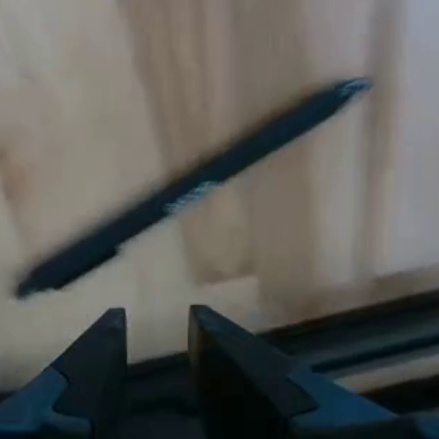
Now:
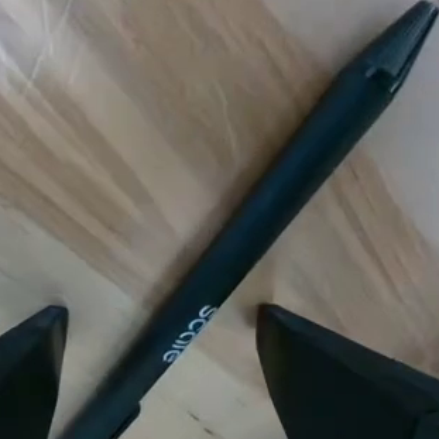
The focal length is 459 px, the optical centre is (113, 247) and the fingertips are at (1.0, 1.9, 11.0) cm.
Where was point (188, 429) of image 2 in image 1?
[133, 286]
